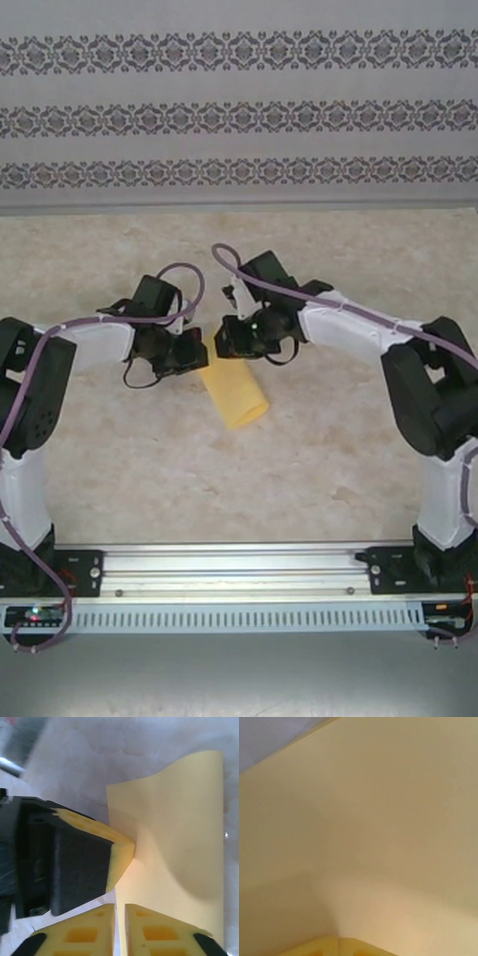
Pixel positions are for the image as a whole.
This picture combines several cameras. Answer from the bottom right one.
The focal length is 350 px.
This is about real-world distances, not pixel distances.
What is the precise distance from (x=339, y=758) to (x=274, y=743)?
1.5 cm

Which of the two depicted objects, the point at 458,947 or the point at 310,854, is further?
the point at 458,947

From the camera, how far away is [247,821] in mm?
70

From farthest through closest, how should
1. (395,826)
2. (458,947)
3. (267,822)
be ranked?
(458,947) > (395,826) > (267,822)

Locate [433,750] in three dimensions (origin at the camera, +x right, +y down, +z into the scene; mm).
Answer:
(20, -23, 95)

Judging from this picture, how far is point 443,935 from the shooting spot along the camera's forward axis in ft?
0.39

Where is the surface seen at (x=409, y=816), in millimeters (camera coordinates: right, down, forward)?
(13, -5, 95)

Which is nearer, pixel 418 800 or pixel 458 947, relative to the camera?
pixel 418 800

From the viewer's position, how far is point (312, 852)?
0.08 meters

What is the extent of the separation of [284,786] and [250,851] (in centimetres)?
1.5

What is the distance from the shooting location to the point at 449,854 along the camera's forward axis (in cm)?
10.9

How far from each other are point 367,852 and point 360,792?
0.02m

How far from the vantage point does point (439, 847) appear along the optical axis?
10.6cm

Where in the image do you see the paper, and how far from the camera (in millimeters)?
(413, 833), 98 millimeters

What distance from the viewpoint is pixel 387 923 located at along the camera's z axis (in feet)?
0.33

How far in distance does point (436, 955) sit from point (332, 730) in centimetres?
8.1

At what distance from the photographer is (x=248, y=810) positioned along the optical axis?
70 mm

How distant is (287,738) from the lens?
73 millimetres
